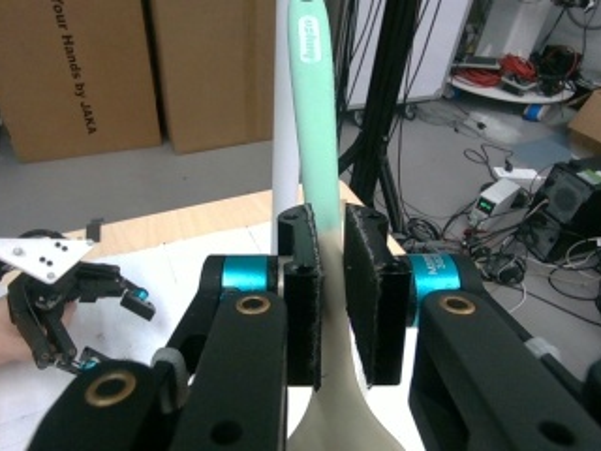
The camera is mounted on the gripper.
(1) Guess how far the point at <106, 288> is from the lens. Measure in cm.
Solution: ~44.0 cm
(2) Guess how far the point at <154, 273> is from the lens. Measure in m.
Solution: ~0.551 m
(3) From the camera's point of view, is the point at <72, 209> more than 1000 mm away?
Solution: yes
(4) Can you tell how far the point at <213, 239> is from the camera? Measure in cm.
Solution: ~60.9 cm
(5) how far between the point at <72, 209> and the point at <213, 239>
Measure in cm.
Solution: ~119.7 cm
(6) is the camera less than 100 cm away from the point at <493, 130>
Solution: no
